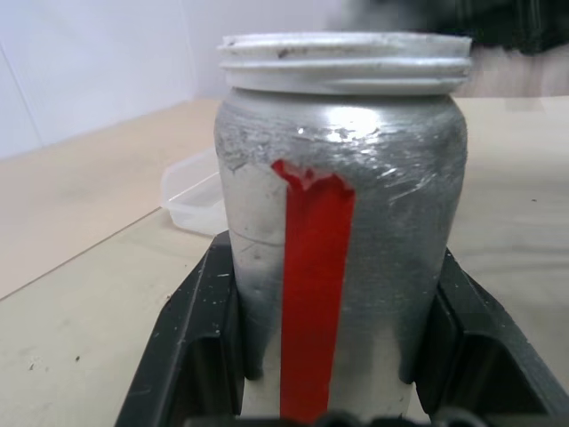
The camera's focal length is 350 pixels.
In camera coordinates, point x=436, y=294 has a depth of 6.7 centimetres.
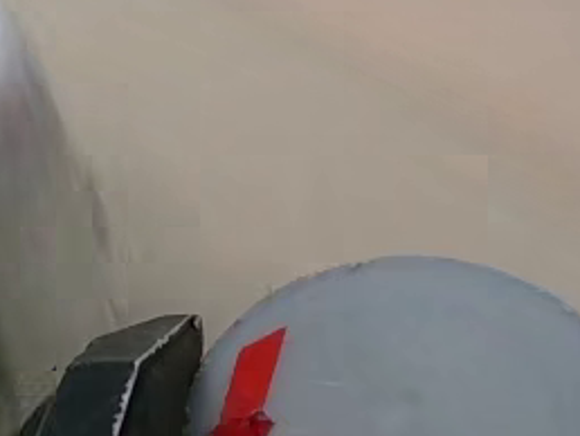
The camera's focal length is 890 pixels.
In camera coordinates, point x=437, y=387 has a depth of 8.7 centimetres.
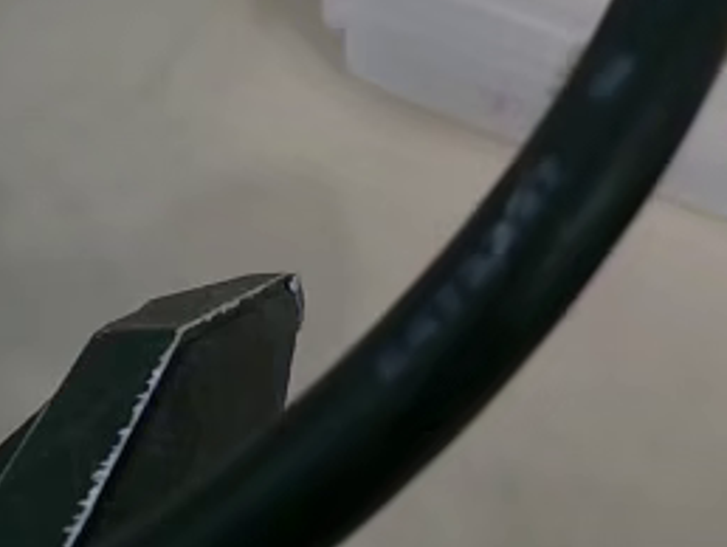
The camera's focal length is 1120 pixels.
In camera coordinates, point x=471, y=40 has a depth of 23.5 centimetres.
